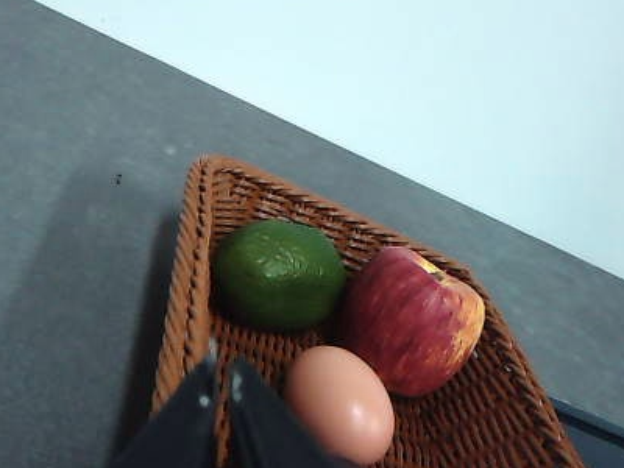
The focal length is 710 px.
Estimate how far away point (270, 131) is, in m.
0.715
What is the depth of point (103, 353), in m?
0.330
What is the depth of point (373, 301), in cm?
36.6
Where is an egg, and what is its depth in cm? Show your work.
Position in the image: (337, 404)
Opposite edges: (297, 357), (388, 448)
Apparent size = √((388 − 297)² + (448 − 357)²) = 129 px
Physical size ≈ 5.4 cm
Distance = focal length × physical size / apparent size = 710 × 5.4 / 129 = 29.7 cm
